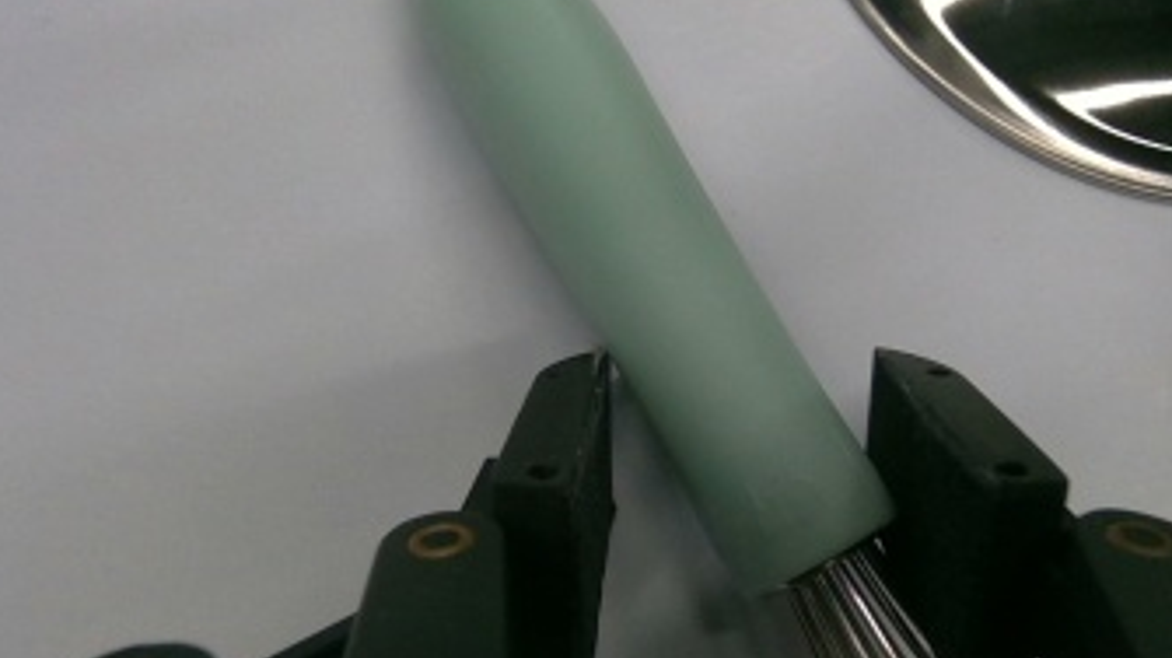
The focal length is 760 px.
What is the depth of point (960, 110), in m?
0.138
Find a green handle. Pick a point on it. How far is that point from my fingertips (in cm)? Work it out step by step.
Where the fingertips would meet: pixel (726, 421), depth ≈ 11.4 cm
Green handle: pixel (572, 131), depth ≈ 10.2 cm
Ahead = object depth - fingertip depth = 10.2 - 11.4 = -1.2 cm
Right of the fingertips ≈ -2.2 cm
Down from the fingertips ≈ -4.0 cm
Distance = √(ahead² + right² + down²) = √((-1.2)² + (-2.2)² + (-4.0)²) = 4.7 cm
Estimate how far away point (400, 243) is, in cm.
11.7
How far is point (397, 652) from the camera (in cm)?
5.5
